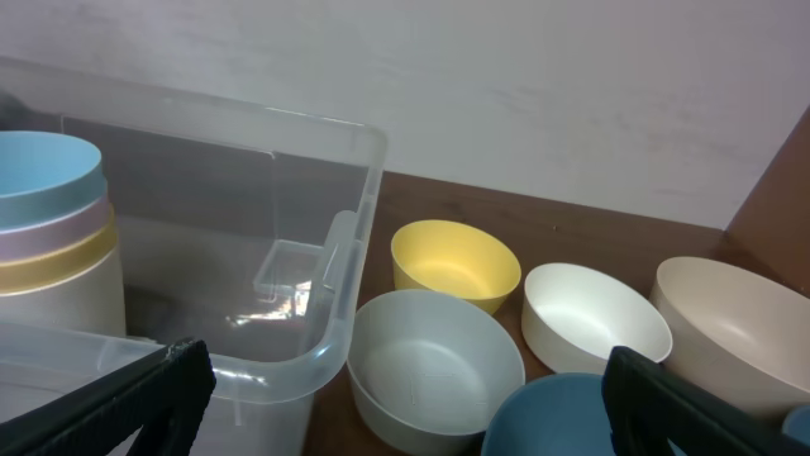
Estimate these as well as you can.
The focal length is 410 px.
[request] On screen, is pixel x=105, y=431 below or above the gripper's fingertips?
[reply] Below
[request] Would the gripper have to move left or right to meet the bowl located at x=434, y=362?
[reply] Right
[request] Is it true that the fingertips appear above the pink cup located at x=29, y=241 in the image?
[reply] No
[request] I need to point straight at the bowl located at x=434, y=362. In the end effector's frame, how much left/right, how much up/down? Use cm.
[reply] 2.4 centimeters to the right and 15.2 centimeters down
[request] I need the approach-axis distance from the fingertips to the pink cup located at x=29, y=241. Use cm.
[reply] 9.3 centimeters
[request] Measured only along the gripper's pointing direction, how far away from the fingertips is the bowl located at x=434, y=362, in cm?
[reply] 16.8 centimeters
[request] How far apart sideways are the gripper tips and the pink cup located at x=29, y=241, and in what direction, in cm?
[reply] 17.0 centimeters to the left
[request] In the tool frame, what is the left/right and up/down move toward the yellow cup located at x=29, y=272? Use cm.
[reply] 17.4 centimeters to the left and 2.7 centimeters down
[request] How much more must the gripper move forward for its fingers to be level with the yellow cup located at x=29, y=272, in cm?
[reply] 9.0 centimeters
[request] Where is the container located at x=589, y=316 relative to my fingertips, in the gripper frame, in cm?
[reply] 17.5 centimeters to the right, 16.5 centimeters down and 24.4 centimeters forward
